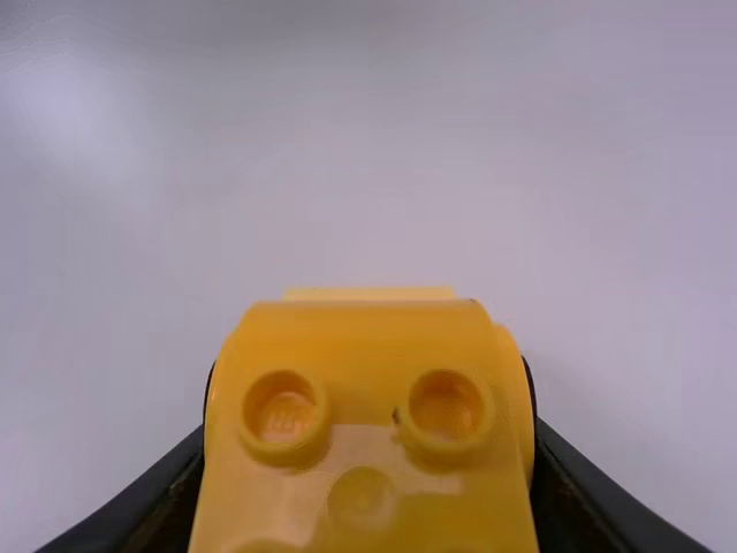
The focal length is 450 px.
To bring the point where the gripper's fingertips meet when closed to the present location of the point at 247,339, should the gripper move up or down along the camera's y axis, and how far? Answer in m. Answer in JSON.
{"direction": "up", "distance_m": 0.025}

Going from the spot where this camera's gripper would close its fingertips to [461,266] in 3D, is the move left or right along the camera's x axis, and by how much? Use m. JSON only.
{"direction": "right", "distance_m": 0.026}

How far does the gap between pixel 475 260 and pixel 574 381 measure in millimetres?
43

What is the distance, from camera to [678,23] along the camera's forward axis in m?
0.202

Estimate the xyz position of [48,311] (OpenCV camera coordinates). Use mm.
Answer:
(-94, 9, 131)

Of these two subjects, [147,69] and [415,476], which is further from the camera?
[147,69]

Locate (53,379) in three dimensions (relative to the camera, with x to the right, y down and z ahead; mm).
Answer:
(-83, 26, 118)

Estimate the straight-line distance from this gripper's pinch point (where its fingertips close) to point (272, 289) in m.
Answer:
0.058

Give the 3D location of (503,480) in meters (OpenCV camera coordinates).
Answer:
(0.019, 0.028, 0.062)

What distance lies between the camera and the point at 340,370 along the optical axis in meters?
0.070

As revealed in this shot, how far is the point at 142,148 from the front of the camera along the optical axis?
173 mm

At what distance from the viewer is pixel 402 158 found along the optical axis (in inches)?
6.35

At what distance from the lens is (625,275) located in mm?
130

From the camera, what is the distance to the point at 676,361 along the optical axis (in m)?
0.114

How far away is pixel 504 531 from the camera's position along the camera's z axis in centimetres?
5.7

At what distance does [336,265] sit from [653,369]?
0.089 m

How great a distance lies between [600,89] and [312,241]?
13.3cm

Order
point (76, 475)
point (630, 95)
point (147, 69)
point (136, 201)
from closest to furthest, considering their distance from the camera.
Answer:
1. point (76, 475)
2. point (136, 201)
3. point (630, 95)
4. point (147, 69)

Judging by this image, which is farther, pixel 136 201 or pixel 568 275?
pixel 136 201

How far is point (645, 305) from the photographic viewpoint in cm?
12.4

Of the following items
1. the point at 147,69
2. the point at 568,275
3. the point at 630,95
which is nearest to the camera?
the point at 568,275

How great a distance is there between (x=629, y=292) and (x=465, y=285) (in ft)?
0.150

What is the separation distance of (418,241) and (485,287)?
0.025 metres

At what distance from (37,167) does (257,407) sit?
0.161 metres

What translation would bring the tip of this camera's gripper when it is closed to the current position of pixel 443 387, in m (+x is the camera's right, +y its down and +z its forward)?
(0.010, -0.019, -0.027)

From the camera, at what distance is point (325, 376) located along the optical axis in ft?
0.228

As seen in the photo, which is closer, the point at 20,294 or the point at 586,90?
the point at 20,294
